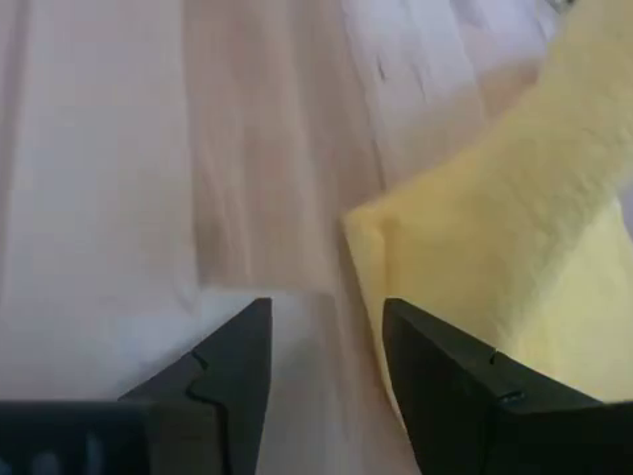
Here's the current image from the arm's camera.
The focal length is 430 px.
distance camera to the spot at pixel (x=459, y=296): 12.6 centimeters
the spot at pixel (x=199, y=112) vs the spot at pixel (x=218, y=368) farther: the spot at pixel (x=199, y=112)
the spot at pixel (x=235, y=140) depth: 13.4 centimeters
the spot at pixel (x=557, y=94) depth estimate: 12.9 centimeters
